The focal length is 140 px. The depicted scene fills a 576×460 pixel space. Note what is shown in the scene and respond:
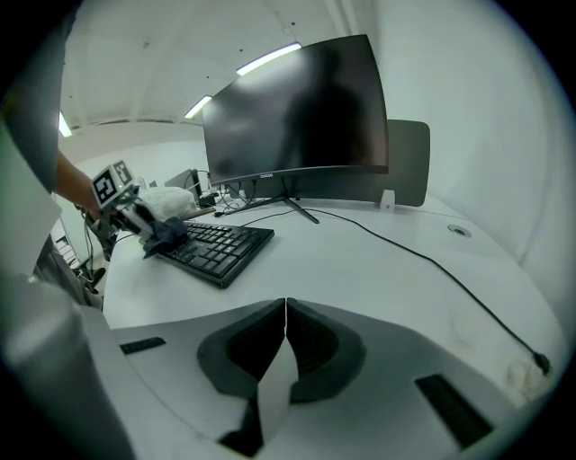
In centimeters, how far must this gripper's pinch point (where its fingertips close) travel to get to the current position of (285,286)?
4.1

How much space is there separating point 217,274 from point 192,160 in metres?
5.459

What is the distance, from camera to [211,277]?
0.480ft

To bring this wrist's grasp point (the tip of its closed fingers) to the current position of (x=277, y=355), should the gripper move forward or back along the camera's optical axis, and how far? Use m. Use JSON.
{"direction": "back", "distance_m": 0.020}

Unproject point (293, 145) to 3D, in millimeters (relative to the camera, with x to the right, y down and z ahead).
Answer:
(17, -217, 313)

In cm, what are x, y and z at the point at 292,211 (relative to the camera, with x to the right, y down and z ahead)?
(1.5, -5.6, 39.1)

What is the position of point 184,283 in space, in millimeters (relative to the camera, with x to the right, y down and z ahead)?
(-139, 72, 153)

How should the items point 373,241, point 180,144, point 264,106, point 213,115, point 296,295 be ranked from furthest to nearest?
point 180,144, point 213,115, point 264,106, point 373,241, point 296,295

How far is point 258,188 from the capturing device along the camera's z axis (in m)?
0.562

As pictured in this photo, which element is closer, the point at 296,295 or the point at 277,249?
the point at 296,295

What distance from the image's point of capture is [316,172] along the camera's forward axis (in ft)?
1.035

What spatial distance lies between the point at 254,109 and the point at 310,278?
1.527 feet

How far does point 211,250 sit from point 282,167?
0.912ft

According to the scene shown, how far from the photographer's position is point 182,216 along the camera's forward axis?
50.9 centimetres

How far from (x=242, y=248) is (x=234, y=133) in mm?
416

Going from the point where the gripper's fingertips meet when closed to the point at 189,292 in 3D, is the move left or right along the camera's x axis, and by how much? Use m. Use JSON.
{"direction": "left", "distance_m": 0.114}

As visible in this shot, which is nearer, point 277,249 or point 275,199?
point 277,249

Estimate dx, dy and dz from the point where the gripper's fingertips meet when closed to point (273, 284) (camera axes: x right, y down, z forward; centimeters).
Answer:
(-0.9, 0.9, 4.4)

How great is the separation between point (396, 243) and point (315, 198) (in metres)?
0.321

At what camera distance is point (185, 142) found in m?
3.512

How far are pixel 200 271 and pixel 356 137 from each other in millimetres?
377

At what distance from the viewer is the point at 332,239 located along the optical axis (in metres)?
0.231

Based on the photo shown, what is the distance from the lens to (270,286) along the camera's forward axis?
148 millimetres

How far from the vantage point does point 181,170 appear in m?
3.611

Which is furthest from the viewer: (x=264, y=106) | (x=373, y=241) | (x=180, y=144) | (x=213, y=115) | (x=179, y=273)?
(x=180, y=144)

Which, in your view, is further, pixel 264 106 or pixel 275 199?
pixel 275 199

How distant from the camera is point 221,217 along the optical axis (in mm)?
427
